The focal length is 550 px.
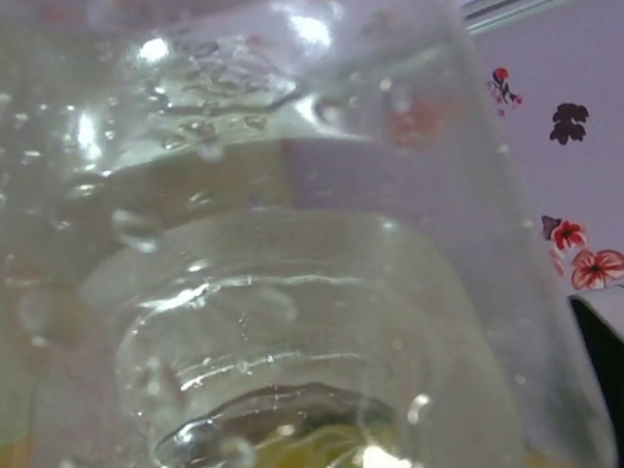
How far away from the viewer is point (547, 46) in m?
0.780

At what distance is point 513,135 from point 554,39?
0.452ft

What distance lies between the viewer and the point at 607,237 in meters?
0.744

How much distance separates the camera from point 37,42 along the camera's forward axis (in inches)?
14.00

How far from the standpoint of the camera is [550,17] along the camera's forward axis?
78.0 centimetres

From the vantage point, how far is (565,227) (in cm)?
76.2

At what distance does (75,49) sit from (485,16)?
2.042ft

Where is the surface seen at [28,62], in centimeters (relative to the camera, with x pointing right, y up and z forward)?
(-18.9, 11.5, 35.1)

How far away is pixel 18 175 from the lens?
318 millimetres

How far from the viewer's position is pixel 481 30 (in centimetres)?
81.3

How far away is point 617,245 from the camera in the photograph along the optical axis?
2.424ft

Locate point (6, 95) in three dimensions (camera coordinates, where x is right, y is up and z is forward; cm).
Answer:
(-20.1, 9.1, 34.6)

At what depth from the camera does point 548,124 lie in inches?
30.55

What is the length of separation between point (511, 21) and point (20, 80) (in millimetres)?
681

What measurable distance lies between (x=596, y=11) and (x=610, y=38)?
42 millimetres

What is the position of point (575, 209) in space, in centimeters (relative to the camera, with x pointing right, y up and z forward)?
(34.8, 3.3, 75.9)
